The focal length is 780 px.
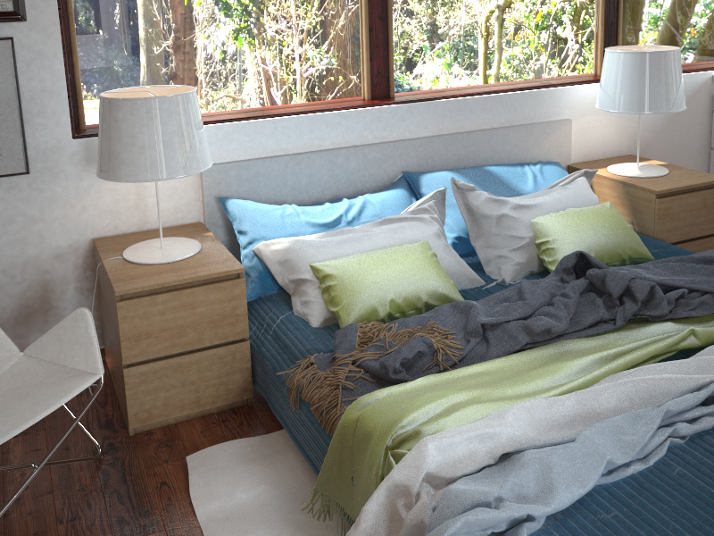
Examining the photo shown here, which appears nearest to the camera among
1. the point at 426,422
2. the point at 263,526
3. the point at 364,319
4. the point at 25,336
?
the point at 426,422

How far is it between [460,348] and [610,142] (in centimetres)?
211

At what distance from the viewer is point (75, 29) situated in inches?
114

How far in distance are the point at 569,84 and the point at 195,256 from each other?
2.13 m

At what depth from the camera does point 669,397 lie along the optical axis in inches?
83.1

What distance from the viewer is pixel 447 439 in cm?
187

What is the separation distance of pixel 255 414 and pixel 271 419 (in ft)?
0.22

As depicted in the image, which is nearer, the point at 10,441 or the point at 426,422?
the point at 426,422

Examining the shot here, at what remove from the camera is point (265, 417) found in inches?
109

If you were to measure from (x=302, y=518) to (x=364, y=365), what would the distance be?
440mm

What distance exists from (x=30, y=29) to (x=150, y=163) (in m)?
0.73

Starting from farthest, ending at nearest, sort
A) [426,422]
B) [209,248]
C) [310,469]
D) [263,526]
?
[209,248] → [310,469] → [263,526] → [426,422]

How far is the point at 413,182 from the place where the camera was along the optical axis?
344 centimetres

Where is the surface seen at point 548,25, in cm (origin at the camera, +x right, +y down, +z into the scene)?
(97, -122, 380)

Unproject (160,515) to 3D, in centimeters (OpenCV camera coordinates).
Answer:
(-55, 69, 232)

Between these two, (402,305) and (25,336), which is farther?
(25,336)

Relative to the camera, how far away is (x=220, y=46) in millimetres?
3154

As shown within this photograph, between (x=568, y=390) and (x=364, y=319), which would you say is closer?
(x=568, y=390)

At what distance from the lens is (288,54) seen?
3.29m

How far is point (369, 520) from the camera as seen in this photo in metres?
1.80

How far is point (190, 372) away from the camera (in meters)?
2.70

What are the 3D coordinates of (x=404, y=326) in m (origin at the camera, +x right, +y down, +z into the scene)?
(0.15, 0.18, 2.54)

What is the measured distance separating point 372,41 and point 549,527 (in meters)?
2.31
